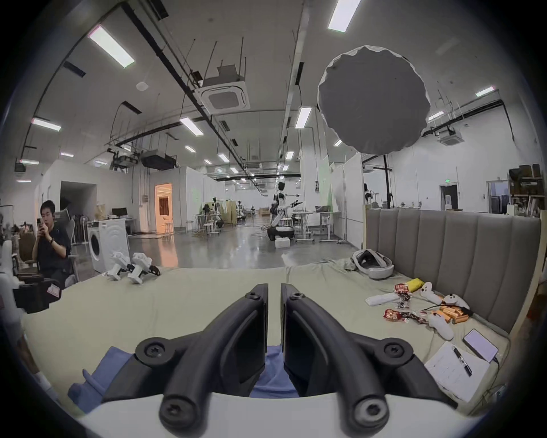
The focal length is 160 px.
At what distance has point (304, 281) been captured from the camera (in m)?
0.806

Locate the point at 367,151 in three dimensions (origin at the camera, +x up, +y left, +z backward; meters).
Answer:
(0.528, -0.730, -1.053)

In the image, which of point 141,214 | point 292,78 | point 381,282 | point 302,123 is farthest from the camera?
point 141,214

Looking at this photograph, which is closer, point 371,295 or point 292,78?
point 371,295

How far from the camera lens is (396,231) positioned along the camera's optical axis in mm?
730

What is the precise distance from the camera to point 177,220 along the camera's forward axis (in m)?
6.580

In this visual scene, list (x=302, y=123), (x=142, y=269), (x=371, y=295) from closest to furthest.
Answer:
1. (x=371, y=295)
2. (x=142, y=269)
3. (x=302, y=123)

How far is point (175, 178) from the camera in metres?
6.572

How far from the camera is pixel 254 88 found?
429.8cm

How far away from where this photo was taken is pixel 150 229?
628.7 centimetres

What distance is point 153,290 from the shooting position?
25.74 inches

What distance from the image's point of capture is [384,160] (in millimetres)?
1249

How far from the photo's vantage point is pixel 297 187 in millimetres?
7321

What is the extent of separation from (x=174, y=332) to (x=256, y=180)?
7447 millimetres

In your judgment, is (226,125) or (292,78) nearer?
(292,78)

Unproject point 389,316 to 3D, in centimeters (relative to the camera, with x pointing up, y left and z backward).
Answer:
(-33.7, -40.6, -40.3)

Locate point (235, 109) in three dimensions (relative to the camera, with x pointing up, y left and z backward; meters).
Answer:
(2.658, 0.920, -3.279)

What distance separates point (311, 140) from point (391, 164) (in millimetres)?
4576

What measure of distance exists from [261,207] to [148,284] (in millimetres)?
6723

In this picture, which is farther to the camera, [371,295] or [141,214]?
[141,214]

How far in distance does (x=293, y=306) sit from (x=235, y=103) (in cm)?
406.8

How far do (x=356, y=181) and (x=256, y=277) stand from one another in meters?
2.684

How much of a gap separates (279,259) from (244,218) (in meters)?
4.428
